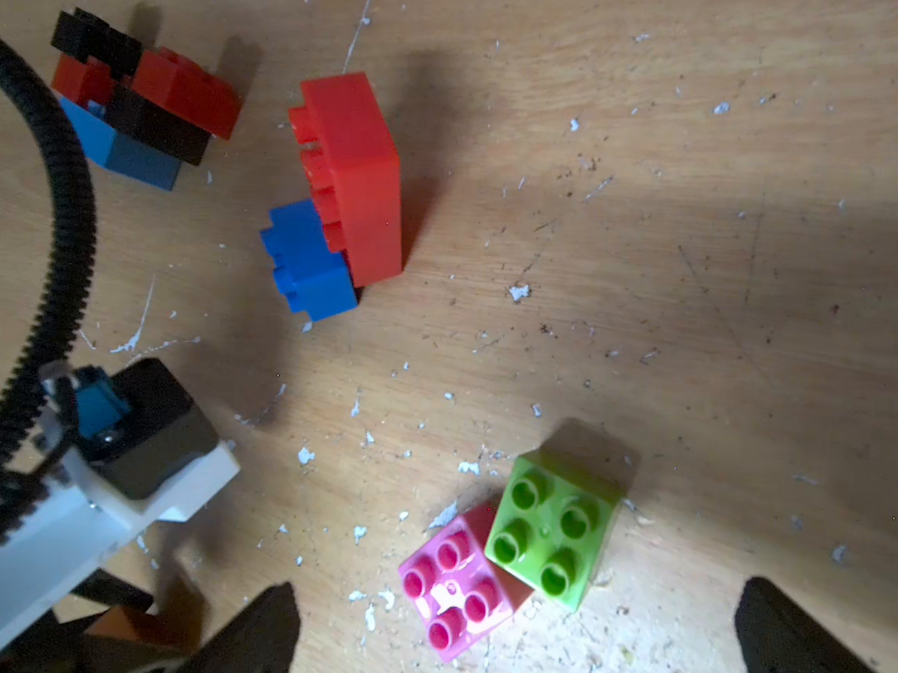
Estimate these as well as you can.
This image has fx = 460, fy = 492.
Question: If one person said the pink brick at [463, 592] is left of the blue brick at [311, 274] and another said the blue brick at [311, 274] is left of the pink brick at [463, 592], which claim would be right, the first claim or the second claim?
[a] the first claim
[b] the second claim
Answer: b

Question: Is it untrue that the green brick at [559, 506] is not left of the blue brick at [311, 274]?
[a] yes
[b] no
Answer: b

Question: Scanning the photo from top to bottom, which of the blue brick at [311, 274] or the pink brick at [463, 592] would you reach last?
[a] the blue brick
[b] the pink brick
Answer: b

